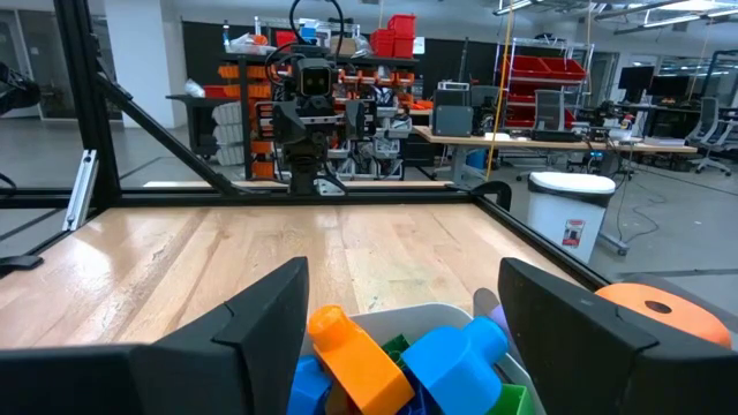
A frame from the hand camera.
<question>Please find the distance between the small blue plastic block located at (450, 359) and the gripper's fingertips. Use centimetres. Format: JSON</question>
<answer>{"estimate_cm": 11.7}</answer>
